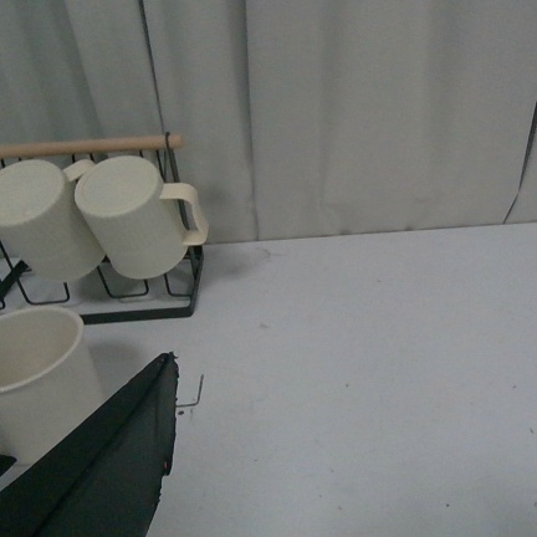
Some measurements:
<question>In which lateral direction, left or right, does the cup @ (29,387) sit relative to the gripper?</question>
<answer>left</answer>
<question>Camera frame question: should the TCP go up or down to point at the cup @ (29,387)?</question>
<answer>down</answer>
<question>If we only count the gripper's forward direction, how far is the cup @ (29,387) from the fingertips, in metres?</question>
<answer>0.160 m</answer>
